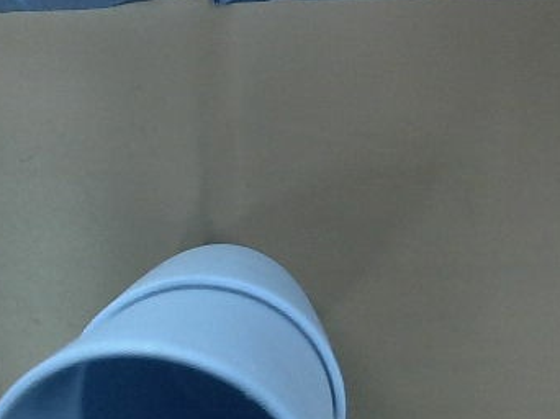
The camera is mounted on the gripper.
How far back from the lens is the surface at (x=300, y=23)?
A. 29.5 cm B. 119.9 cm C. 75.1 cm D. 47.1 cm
A

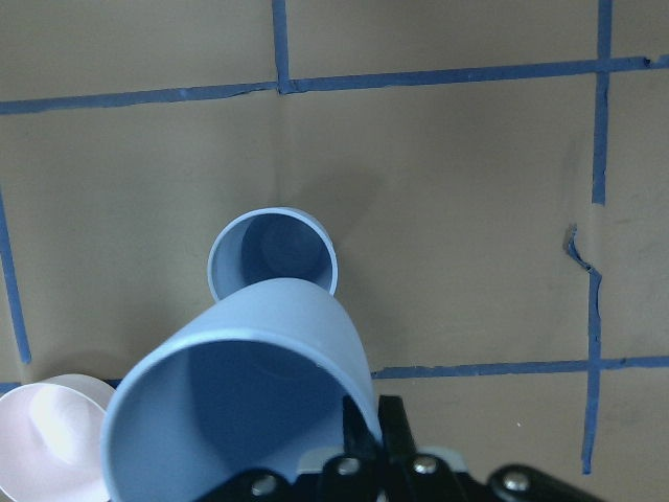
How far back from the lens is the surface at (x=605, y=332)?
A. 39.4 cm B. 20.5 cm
A

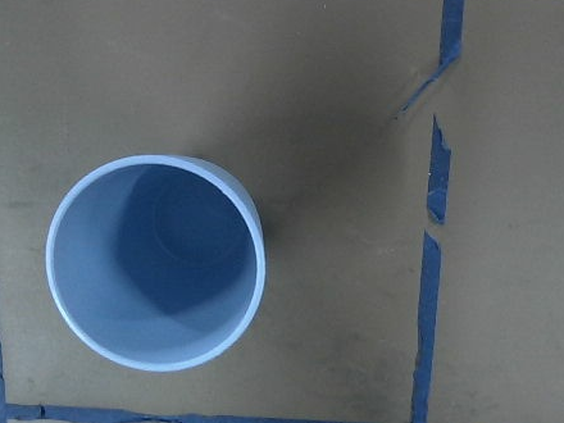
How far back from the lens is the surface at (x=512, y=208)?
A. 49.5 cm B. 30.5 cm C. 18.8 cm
B

